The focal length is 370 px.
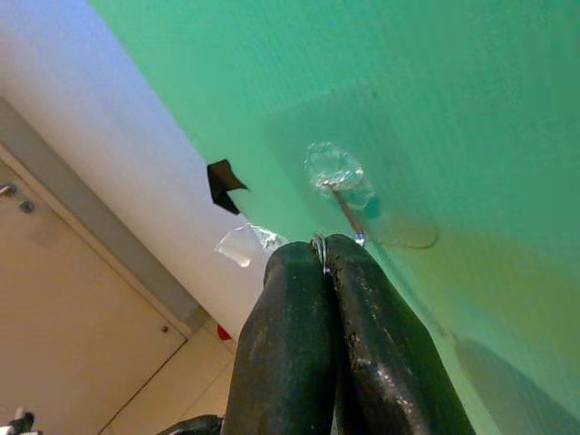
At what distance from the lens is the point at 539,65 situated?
0.06 meters

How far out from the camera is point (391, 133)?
0.309 ft

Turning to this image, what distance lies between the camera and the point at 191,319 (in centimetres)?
108.5

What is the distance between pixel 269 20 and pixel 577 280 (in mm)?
100

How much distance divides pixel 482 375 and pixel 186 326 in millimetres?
1050

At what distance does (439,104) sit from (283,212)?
102mm

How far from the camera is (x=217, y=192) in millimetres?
206

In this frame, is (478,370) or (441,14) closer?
(441,14)

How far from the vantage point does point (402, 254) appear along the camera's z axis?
127 millimetres

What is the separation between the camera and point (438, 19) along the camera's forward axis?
0.223 feet

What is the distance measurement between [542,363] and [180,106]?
17.3 cm

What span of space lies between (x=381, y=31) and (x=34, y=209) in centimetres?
105.5

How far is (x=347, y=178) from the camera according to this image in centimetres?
11.8

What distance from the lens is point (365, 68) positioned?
8.6cm

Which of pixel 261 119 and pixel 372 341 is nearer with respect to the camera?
pixel 372 341

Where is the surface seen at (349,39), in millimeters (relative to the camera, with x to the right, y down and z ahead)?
(14, -40, 84)

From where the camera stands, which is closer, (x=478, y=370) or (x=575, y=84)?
(x=575, y=84)

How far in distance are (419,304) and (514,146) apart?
8.2cm

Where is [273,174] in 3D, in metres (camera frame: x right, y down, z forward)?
(-0.007, -0.017, 0.152)

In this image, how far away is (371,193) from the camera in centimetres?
11.6

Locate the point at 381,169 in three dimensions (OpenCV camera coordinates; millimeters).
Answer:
(26, -13, 106)

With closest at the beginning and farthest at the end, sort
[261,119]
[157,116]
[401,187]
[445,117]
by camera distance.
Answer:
1. [445,117]
2. [401,187]
3. [261,119]
4. [157,116]

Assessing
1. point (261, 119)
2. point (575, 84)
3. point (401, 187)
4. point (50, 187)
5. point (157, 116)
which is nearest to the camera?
point (575, 84)
